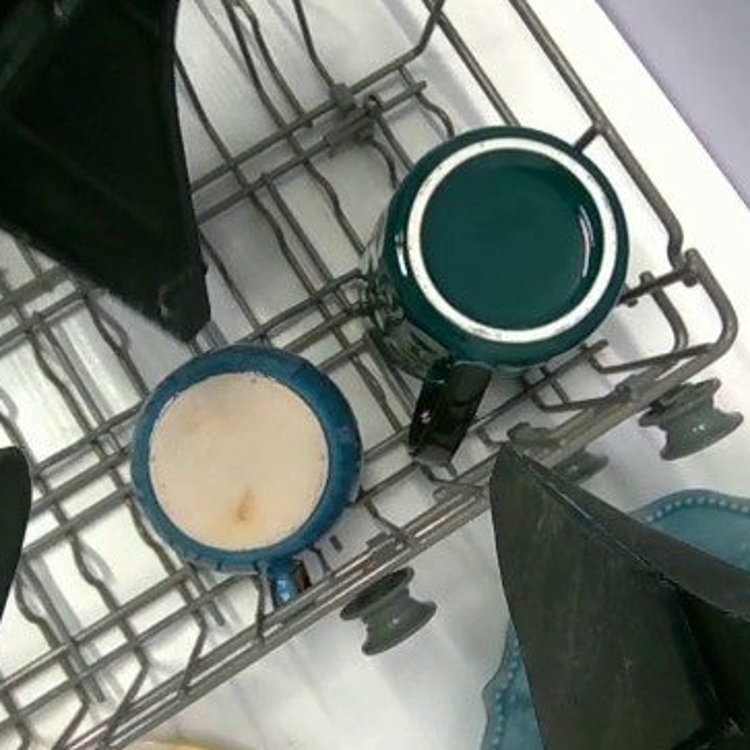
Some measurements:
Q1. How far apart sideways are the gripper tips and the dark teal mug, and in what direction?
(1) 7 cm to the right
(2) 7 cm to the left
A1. 1

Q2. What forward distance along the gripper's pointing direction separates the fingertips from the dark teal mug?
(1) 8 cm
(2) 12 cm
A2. 2

